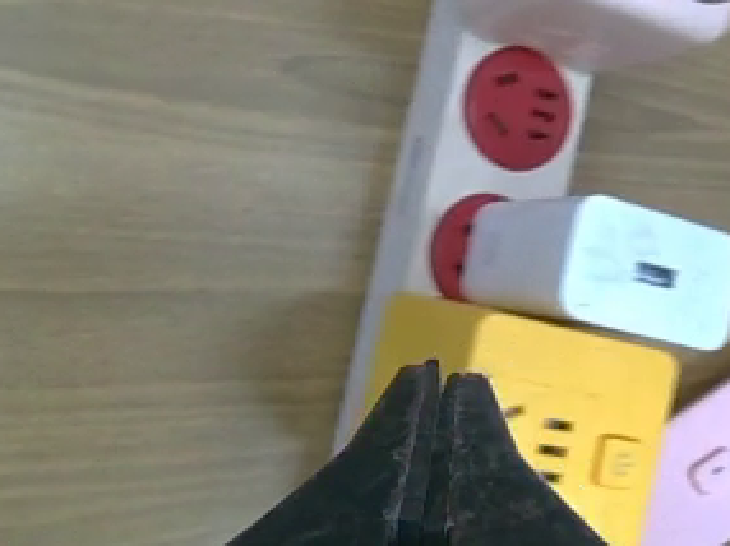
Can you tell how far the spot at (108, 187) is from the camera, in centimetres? Looks like 28.4 centimetres.
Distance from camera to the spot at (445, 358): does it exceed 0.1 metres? yep
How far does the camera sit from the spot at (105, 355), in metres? 0.286 metres, roughly.
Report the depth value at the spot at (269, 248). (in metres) Roughly 0.300 metres from the viewpoint.
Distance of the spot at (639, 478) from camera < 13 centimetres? nope
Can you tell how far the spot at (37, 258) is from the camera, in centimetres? Close to 27.8 centimetres.
